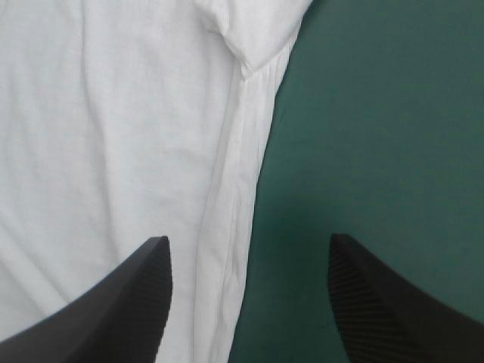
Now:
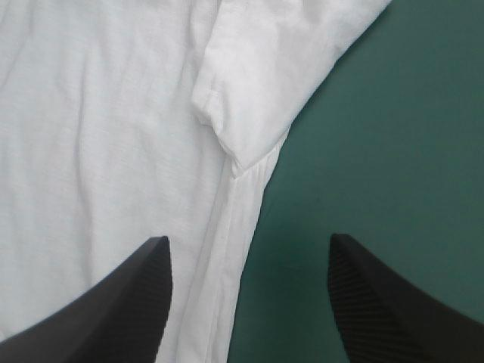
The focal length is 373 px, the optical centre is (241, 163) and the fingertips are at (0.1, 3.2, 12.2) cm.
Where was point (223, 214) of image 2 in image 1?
[235, 118]
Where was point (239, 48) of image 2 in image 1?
out of view
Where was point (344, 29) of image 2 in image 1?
out of view
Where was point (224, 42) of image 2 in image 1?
out of view
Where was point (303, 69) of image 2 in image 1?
out of view
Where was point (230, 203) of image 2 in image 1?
[241, 106]
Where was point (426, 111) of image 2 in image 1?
out of view
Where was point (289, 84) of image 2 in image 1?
out of view
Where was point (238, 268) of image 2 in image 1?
[254, 173]
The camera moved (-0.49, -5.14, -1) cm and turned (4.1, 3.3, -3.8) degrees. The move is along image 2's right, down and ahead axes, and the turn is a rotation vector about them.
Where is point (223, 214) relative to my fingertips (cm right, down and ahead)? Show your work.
Same point in image 1: (235, 118)
Lens distortion: small
Without the rotation = (235, 118) rotated by (-4.1, -3.3, 3.8) degrees = (216, 144)
Parallax in y = 144 - 214 = -70 px
Pixels from centre = 144 - 163 = -19 px
Depth = (focal length * move down - pixels from centre * move ahead) / parallax = (373 * (-5.14) - (-19) * (-1)) / (-70) = (-1917.22 - 19) / (-70) = -1936.22 / (-70) = 27.7 cm
Right of the camera = (x - centre x) * depth / focal length = (223 - 241) * 27.7 / 373 = -1.3 cm
Down from the camera = (y - centre y) * depth / focal length = (214 - 163) * 27.7 / 373 = 3.8 cm
Offset = (right, down, depth) - fingertips = (-1.3, 3.8, 27.7) - (0.1, 3.2, 12.2) = (-1.4, 0.6, 15.5) cm
Between the fingers? no
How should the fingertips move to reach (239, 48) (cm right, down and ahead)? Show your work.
Same point in image 1: out of view, so can't triangulate
Depth ≈ 30.8 cm
Right of the camera = (x - centre x) * depth / focal length = (239 - 241) * 30.8 / 373 = -0.2 cm
Down from the camera = (y - centre y) * depth / focal length = (48 - 163) * 30.8 / 373 = -9.5 cm
Offset = (right, down, depth) - fingertips = (-0.2, -9.5, 30.8) - (0.1, 3.2, 12.2) = (-0.3, -12.7, 18.6) cm
Between the fingers? no
